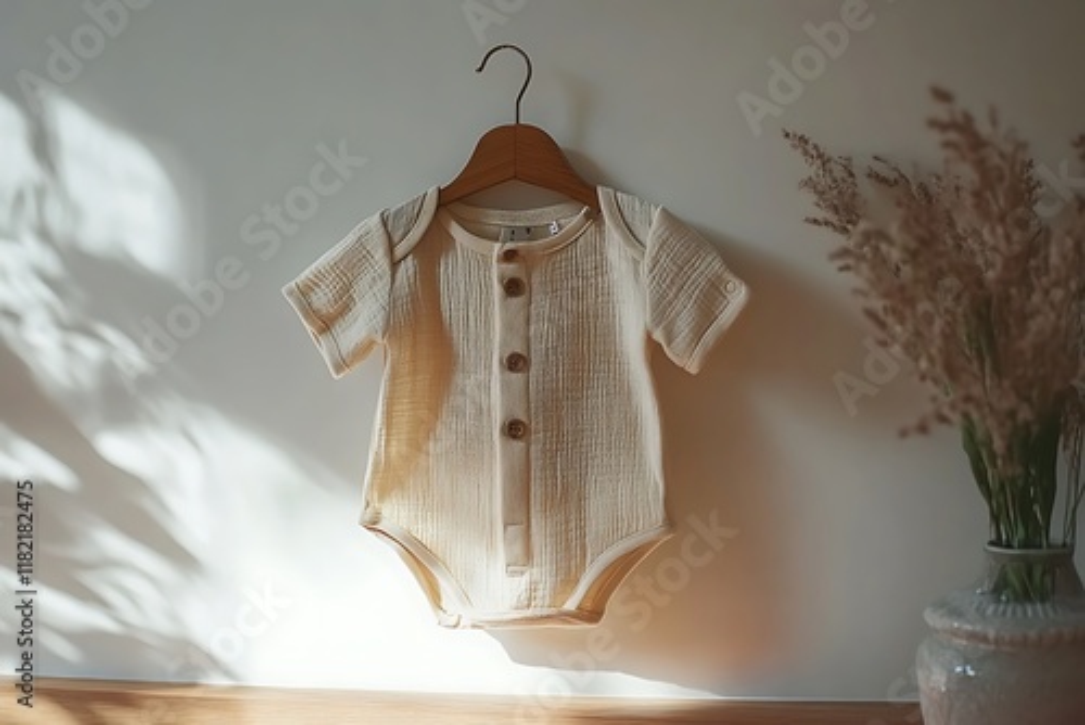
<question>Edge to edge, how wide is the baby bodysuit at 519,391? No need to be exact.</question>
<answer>Something like 0.4 m.</answer>
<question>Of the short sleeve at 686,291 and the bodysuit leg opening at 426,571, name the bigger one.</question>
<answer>The short sleeve is bigger in reality.</answer>
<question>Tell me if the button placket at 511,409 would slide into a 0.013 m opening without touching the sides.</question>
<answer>No.</answer>
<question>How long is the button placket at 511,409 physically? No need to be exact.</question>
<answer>It's 0.3 m long.</answer>
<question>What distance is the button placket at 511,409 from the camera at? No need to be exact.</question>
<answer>1.4 m from the camera.</answer>
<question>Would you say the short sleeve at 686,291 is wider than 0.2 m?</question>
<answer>No.</answer>
